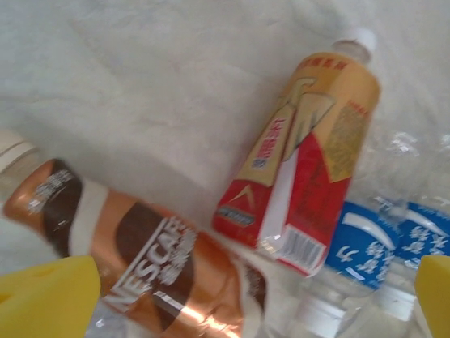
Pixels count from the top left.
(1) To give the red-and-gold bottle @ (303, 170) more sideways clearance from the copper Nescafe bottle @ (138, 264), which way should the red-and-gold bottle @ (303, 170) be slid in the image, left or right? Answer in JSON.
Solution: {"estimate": "right"}
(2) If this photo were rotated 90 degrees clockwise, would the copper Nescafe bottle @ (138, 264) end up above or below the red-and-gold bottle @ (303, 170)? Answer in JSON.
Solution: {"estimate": "above"}
